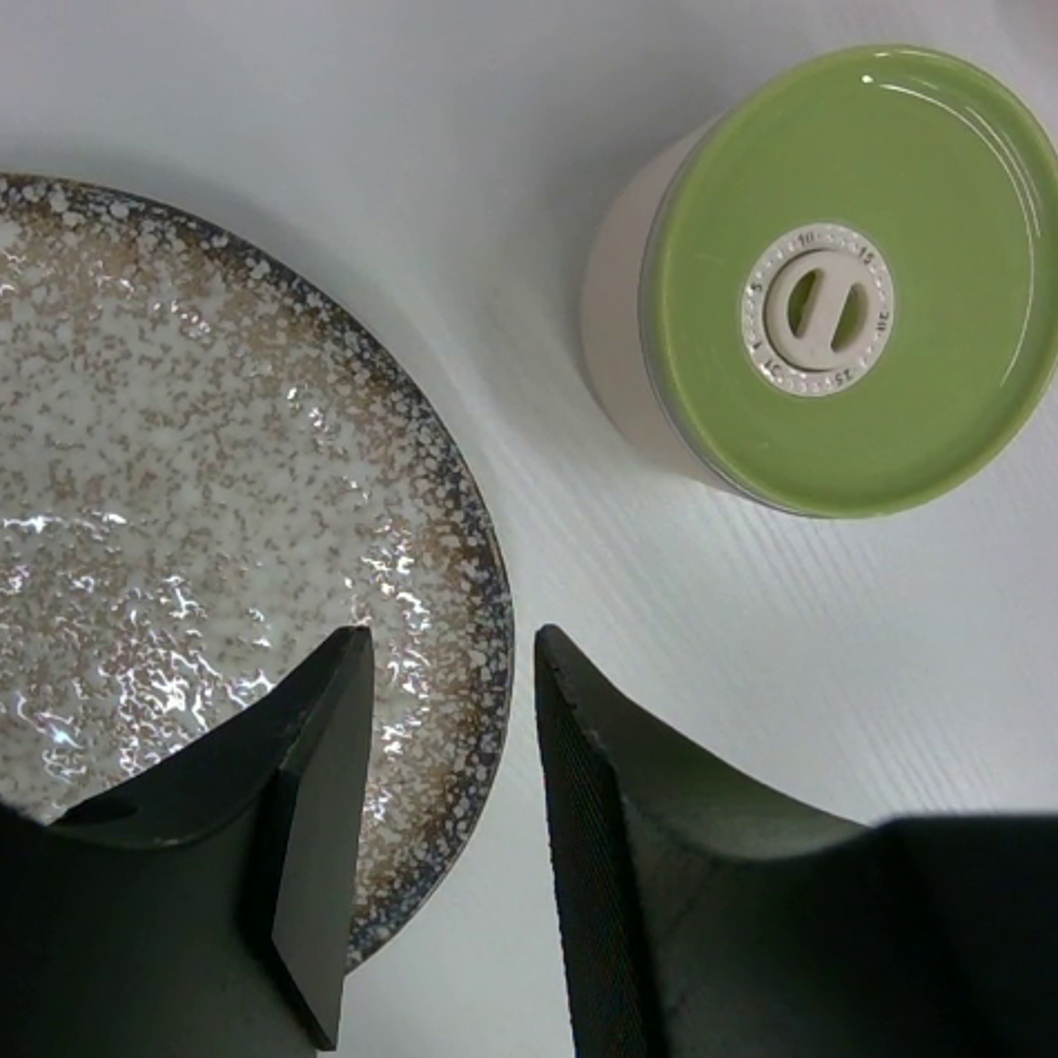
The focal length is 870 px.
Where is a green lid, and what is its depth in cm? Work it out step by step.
Location: (892, 161)
Edge pixels: (697, 449), (1031, 116)
Apparent size = √((1031 - 697)² + (449 - 116)²) = 472 px
Real size ≈ 11.6 cm
Depth = focal length × real size / apparent size = 870 × 11.6 / 472 = 21.4 cm
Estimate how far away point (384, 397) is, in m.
0.255
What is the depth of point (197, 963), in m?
0.059
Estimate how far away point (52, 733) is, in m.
0.271
